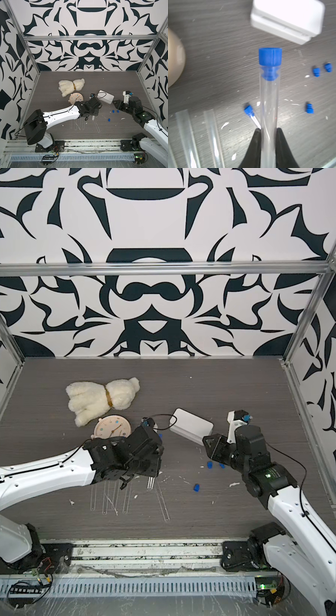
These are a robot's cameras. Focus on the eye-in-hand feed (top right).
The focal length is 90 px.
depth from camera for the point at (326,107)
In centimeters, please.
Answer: 23cm
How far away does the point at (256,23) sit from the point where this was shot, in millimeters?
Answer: 194mm
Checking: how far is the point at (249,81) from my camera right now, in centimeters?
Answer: 20cm
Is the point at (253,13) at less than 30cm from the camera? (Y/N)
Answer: Y
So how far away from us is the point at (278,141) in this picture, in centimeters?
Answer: 7cm
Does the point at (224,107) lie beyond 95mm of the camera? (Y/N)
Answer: Y
